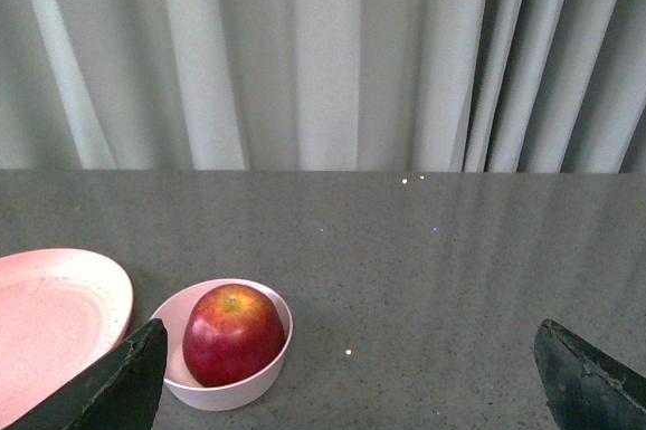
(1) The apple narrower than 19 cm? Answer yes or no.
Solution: Yes
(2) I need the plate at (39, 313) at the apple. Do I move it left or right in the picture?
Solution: Right
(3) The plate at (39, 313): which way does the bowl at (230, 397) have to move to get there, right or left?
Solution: Left
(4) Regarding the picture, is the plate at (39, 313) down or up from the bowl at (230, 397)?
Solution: Up
